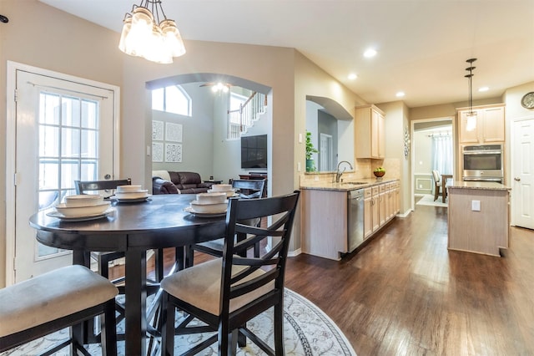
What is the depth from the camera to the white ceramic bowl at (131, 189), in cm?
180.5
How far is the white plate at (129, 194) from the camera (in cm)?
175.9
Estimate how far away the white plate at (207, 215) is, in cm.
125.0
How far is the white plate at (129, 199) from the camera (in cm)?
173.3
